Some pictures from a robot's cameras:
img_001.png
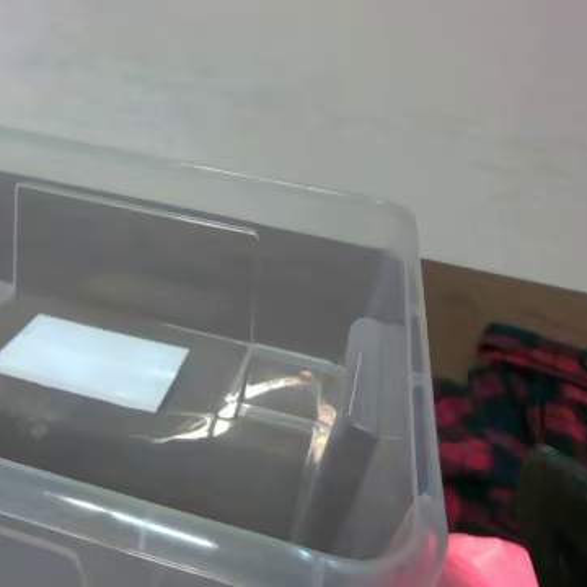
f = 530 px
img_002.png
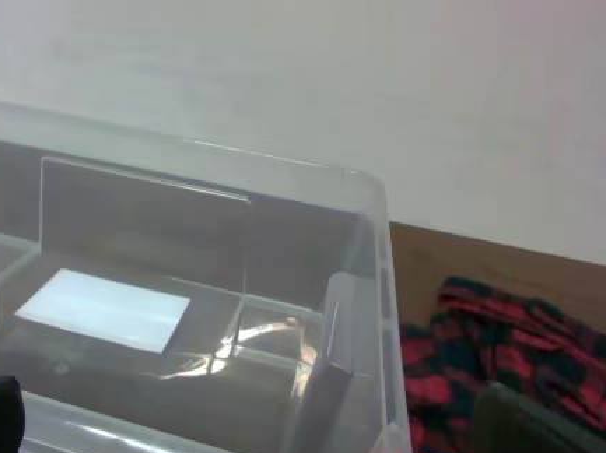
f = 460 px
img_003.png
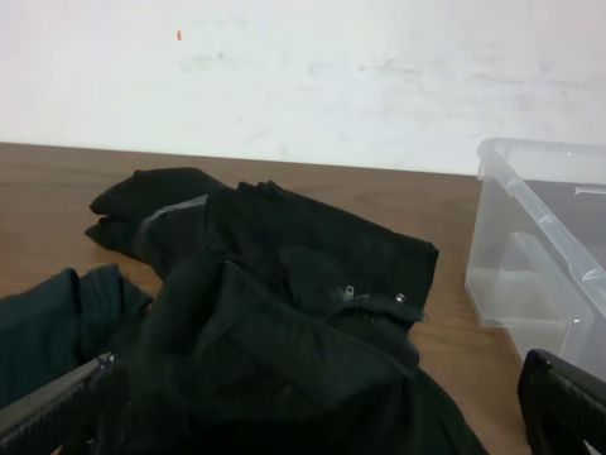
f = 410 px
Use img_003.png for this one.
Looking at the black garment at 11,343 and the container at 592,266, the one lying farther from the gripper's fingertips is the black garment.
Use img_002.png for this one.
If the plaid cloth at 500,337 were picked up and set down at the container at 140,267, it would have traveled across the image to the left.
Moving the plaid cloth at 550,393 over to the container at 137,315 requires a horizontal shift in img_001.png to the left.
